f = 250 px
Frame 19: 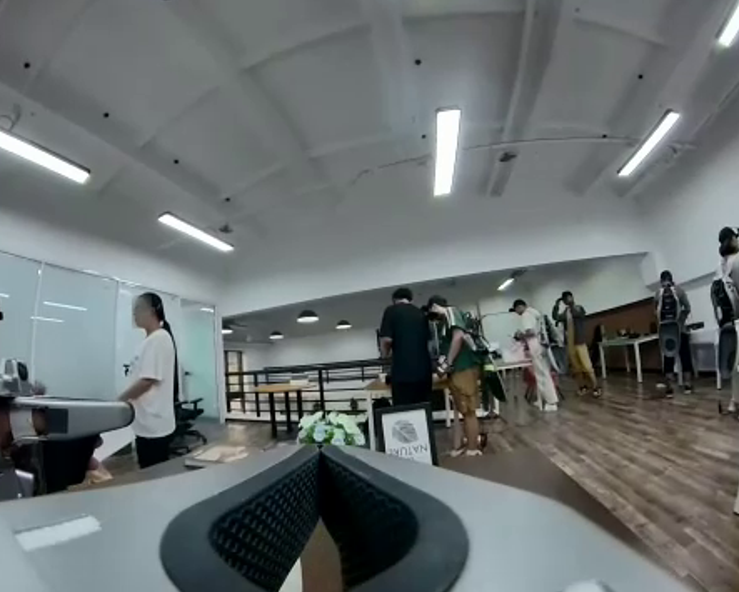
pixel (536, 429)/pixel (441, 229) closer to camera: pixel (536, 429)
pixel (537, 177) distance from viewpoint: 3.57 m
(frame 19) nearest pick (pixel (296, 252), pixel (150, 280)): pixel (150, 280)
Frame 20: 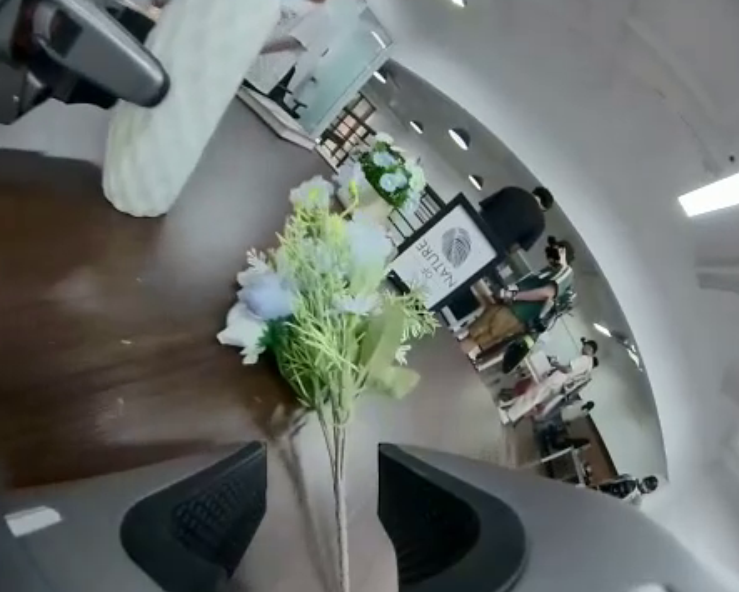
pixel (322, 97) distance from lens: 3.54 m
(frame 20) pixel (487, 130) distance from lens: 3.04 m
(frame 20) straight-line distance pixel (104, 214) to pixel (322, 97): 4.72 m
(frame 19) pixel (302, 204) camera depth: 3.95 m
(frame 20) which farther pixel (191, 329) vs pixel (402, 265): pixel (402, 265)
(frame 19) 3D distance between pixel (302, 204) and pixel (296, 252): 0.87 m
